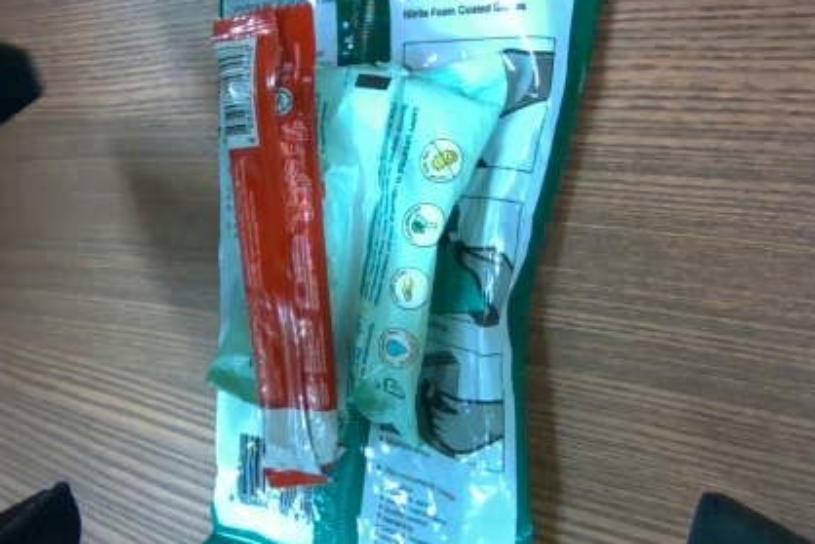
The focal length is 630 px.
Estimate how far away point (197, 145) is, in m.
0.261
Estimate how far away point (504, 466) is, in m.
0.200
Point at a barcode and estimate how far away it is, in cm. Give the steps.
Position in the image: (236, 51)
Endpoints: (234, 42), (238, 147)
Span in pixels = √((238 − 234)² + (147 − 42)²) = 105 px
Real span ≈ 3.1 cm
Distance = focal length × real span ÷ span in pixels = 630 × 3.1 ÷ 105 = 18.6 cm
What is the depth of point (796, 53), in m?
0.166
